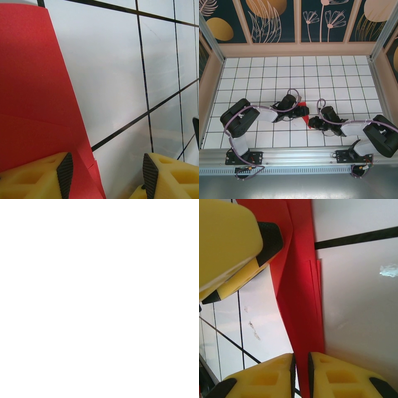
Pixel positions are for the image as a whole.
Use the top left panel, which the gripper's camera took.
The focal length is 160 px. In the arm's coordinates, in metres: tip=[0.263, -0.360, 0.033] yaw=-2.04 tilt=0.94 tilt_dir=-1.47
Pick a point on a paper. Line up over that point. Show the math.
Paper: pixel (15, 82)
Where the gripper would land: (82, 152)
Error right in the picture ≈ -0.042 m
Error up in the picture ≈ 0.043 m
Picture right, in the arm's axes = (cos(yaw), sin(yaw)) = (cos(-2.04), sin(-2.04)) = (-0.452, -0.892)
Picture up, in the arm's axes = (-sin(yaw), cos(yaw)) = (0.892, -0.452)
Move = error right × picture right + error up × picture up = -0.042 × (-0.452, -0.892) + 0.043 × (0.892, -0.452) = (0.057, 0.018) m
New position = tip + move = (0.263, -0.360) + (0.057, 0.018) = (0.320, -0.342) m
Distance to move = √(0.057² + 0.018²) = 0.060 m
Lined up before the move (within 0.02 m)? 0.060 ≥ 0.02, so no
